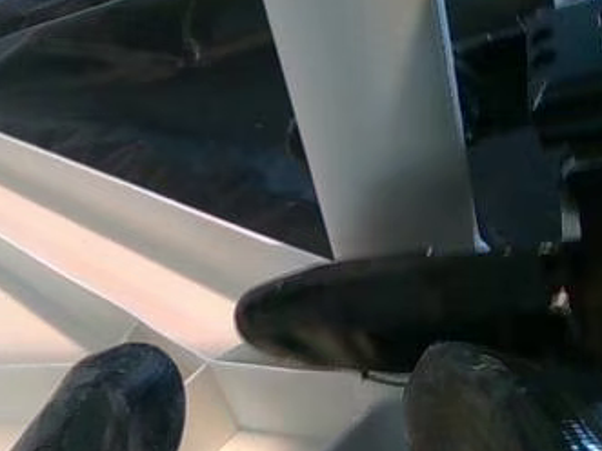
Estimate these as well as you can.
Q: Guess how far the spot at pixel (362, 428) is from the lens. Report lengths in mm.
A: 166 mm
Q: Figure out whether the spot at pixel (573, 280) or the spot at pixel (131, 35) is nearer the camera.
A: the spot at pixel (573, 280)
Q: How far back from the lens is the spot at pixel (362, 39)? Report lengths in mm.
A: 147 mm
Q: Estimate the camera's range to the spot at pixel (546, 355). Report lengths in mm.
A: 138 mm
Q: Would you say the spot at pixel (217, 90) sits under 200 mm away from the camera? (yes/no)
A: no
Q: distance camera the spot at pixel (561, 126)
Report lengths in mm.
A: 142 mm
